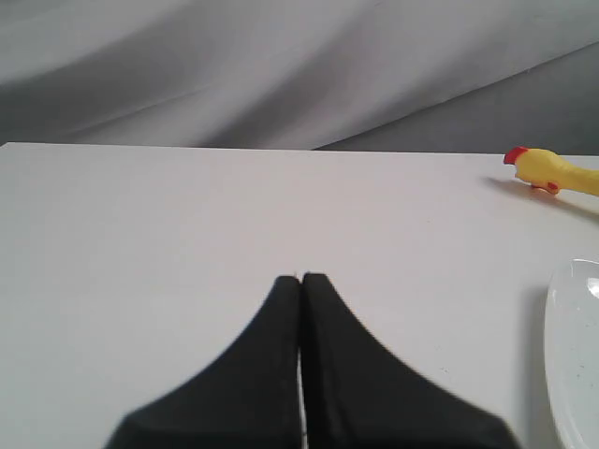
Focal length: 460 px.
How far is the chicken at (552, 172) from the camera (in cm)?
51.1
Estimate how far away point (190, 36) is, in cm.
75.0
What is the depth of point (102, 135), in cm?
83.9
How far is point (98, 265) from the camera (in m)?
0.421
